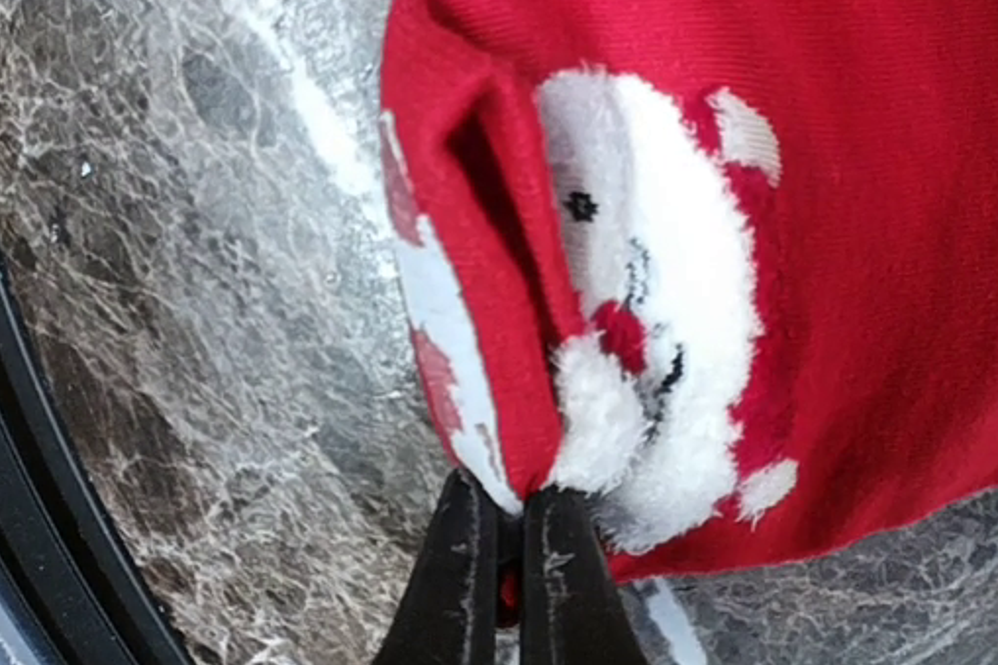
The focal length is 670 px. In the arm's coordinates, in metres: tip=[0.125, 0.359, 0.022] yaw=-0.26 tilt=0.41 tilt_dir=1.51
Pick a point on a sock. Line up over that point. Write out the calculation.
Sock: at (771, 226)
Going straight down, the gripper lands at: (519, 458)
Error right in the image ≈ 0.030 m
Error up in the image ≈ 0.035 m
Image right, in the arm's axes = (cos(yaw), sin(yaw)) = (cos(-0.26), sin(-0.26)) = (0.966, -0.257)
Image up, in the arm's axes = (-sin(yaw), cos(yaw)) = (0.257, 0.966)
Move = error right × image right + error up × image up = 0.030 × (0.966, -0.257) + 0.035 × (0.257, 0.966) = (0.038, 0.026) m
New position = tip + move = (0.125, 0.359) + (0.038, 0.026) = (0.163, 0.385) m
Distance to move = √(0.038² + 0.026²) = 0.046 m
Already lined up (within 0.02 m)? 0.046 ≥ 0.02, so no
